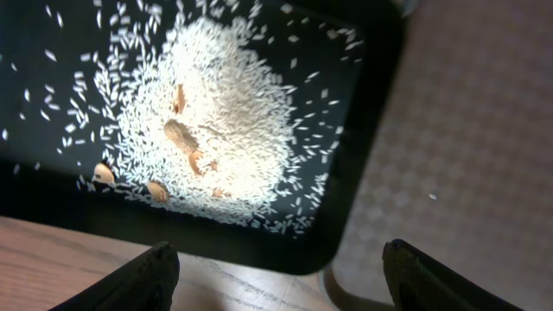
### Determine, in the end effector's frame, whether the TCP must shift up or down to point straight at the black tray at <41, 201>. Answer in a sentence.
In the gripper frame, the vertical direction toward the black tray at <41, 201> is down.

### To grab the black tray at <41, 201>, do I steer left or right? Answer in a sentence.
Relative to the gripper, the black tray at <41, 201> is on the left.

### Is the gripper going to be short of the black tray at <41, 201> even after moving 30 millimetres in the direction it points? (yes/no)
yes

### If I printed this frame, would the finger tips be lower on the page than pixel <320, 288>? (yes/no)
No.

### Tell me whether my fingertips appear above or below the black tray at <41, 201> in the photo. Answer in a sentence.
The fingertips appear below the black tray at <41, 201> in the photo.

